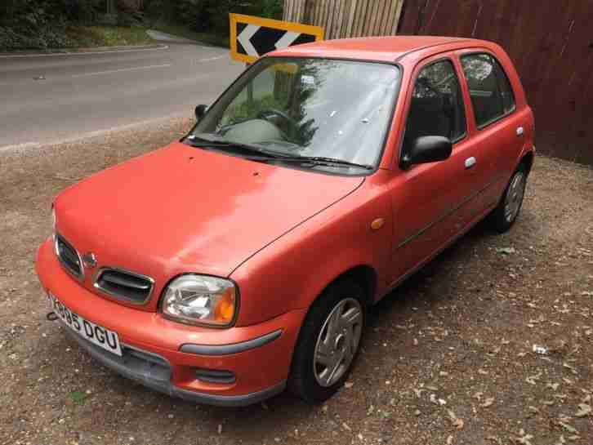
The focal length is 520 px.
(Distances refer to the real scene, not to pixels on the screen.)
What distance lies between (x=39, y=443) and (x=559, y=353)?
3110 millimetres

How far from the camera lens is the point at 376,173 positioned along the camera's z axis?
291cm

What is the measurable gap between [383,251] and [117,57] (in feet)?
61.5

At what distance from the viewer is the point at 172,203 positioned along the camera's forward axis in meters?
2.66

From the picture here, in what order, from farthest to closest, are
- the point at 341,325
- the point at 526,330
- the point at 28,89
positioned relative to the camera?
the point at 28,89, the point at 526,330, the point at 341,325

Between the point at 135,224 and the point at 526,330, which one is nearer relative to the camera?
the point at 135,224

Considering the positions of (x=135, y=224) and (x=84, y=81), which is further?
(x=84, y=81)

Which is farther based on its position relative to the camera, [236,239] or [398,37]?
[398,37]

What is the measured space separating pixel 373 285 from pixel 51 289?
1763 millimetres

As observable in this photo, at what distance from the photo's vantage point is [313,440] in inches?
103

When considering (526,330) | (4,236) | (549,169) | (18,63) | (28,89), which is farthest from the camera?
(18,63)

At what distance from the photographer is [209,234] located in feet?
7.87

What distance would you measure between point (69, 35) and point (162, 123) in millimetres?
15045

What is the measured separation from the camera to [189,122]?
920 centimetres

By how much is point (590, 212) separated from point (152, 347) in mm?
5433

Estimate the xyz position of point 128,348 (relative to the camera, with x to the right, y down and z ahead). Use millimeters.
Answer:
(-766, 574, 2354)

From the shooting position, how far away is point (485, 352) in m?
3.36

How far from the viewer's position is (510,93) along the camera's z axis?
4.57m

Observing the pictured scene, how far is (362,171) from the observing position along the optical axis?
291 cm

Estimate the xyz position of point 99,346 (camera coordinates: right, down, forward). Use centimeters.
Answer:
(-95, 60, 250)

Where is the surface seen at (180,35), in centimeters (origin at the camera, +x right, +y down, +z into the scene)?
(-785, -1262, 3478)

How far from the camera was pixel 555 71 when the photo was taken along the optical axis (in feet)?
24.1

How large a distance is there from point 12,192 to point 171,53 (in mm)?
18596
